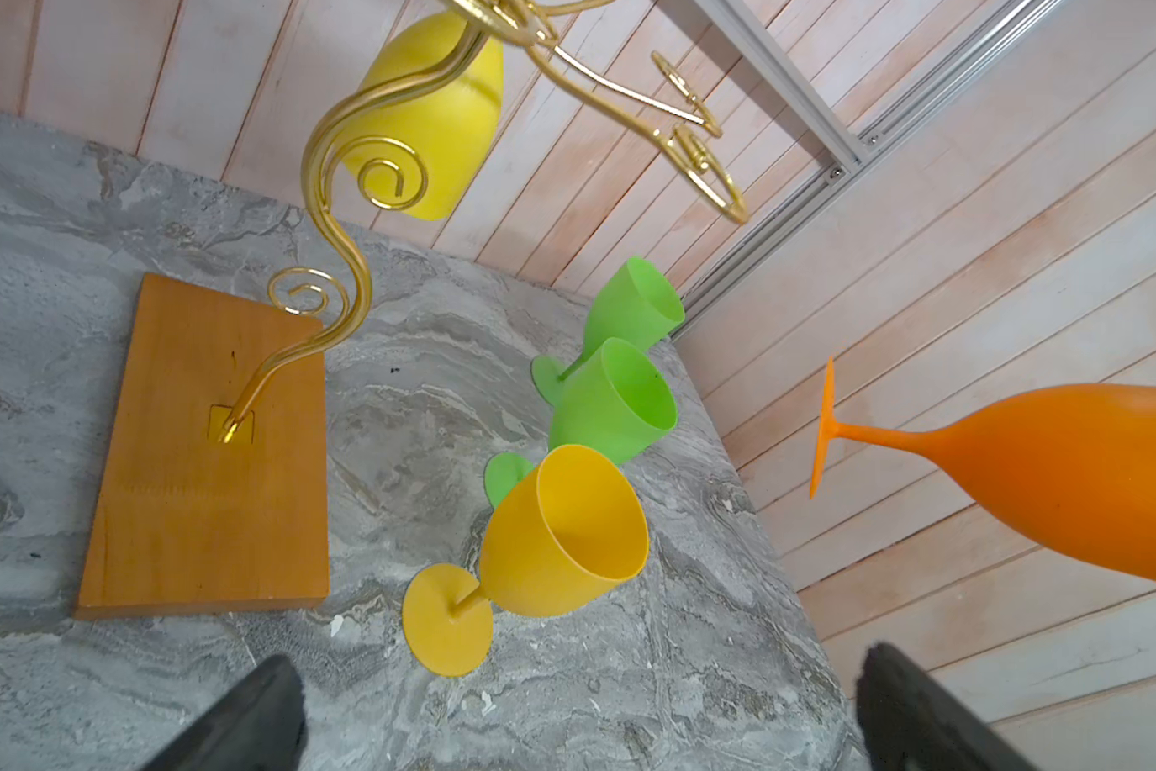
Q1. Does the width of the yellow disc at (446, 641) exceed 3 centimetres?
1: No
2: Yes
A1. 2

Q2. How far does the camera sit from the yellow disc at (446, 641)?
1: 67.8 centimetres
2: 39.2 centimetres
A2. 2

